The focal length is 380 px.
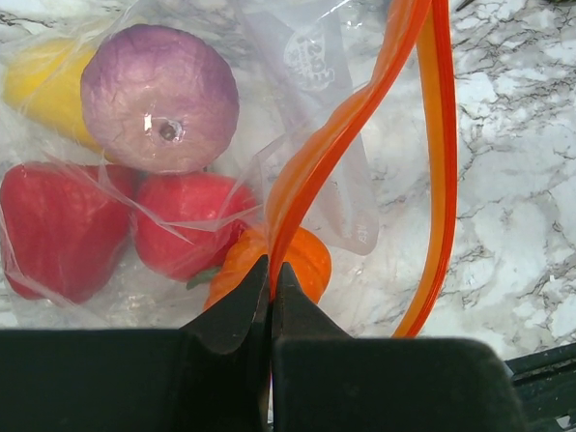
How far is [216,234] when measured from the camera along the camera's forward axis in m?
0.24

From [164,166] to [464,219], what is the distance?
26.6 centimetres

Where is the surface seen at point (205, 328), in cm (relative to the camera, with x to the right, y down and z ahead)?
(-1.7, 2.4, 7.9)

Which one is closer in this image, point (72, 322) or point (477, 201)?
point (72, 322)

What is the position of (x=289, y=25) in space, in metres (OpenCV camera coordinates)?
(0.001, -0.148, 0.296)

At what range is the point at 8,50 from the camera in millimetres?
254

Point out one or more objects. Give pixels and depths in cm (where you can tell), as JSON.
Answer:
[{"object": "clear zip-top bag", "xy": [182, 160]}, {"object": "purple onion", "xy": [159, 97], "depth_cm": 19.0}, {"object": "red-orange zipper", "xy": [364, 113]}]

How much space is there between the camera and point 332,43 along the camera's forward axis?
305 mm

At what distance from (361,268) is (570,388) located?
276 millimetres

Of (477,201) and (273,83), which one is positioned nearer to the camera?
(273,83)

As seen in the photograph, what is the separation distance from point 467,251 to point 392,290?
0.08m

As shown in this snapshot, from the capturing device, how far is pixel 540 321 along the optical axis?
0.37 meters

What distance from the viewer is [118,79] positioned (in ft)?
0.60

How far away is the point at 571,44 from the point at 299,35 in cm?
26.9

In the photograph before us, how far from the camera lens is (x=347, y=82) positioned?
0.31 metres

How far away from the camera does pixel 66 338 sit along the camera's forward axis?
0.03m

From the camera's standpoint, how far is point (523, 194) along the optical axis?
35.6 centimetres
